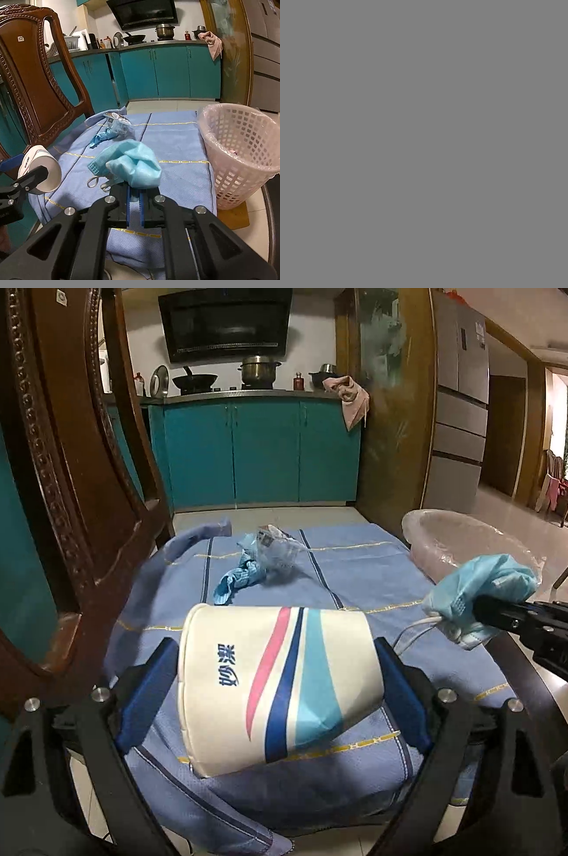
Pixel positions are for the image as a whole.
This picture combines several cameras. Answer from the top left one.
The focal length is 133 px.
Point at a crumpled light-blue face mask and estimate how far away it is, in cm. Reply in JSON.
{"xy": [134, 163], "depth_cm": 9.6}
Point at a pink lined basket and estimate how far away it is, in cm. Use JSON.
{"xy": [244, 150], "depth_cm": 35.8}
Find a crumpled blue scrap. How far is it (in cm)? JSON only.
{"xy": [102, 135], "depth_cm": 38.6}
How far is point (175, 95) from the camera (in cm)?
161.8
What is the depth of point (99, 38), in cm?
172.8
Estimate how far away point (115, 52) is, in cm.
132.4
